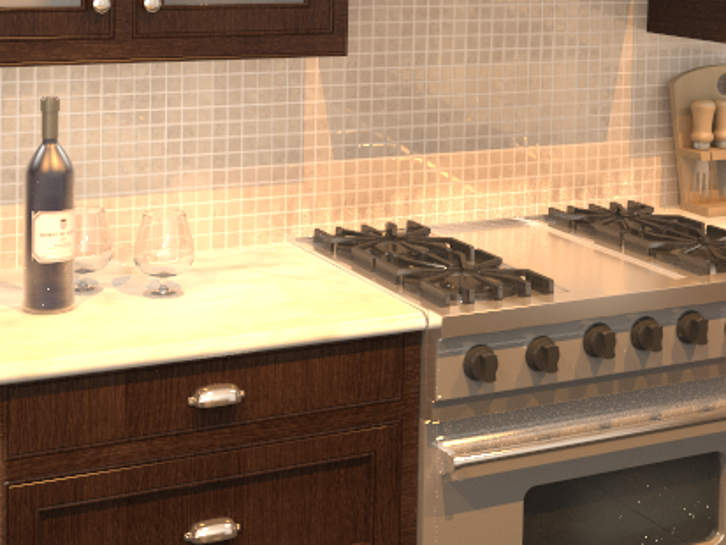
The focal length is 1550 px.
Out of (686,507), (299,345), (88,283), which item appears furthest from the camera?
(686,507)

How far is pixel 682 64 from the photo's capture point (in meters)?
3.73

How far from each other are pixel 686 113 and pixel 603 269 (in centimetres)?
71

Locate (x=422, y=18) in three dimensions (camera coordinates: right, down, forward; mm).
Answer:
(130, -555, 3390)

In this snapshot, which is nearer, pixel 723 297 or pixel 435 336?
pixel 435 336

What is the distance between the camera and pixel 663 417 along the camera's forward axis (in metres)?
3.12

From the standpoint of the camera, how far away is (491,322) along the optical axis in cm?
283

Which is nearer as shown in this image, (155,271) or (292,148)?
(155,271)

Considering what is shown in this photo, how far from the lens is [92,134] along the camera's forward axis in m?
3.13

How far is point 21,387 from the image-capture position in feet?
8.37

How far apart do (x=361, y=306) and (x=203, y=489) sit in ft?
1.37

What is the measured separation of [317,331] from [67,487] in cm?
48

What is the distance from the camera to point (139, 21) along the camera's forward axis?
2.81 meters

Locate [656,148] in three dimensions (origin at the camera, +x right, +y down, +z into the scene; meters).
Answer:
(0.71, -0.29, 3.74)

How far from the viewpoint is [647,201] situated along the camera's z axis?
3766 mm

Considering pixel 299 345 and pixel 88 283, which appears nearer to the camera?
pixel 299 345

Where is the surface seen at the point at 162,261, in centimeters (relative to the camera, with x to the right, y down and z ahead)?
(-36, -2, 287)

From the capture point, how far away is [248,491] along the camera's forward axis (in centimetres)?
278

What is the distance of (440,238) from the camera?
129 inches

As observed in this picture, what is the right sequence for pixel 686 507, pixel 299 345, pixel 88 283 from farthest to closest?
pixel 686 507 → pixel 88 283 → pixel 299 345

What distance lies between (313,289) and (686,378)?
0.75 m

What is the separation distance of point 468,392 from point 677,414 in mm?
513

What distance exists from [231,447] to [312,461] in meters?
0.16
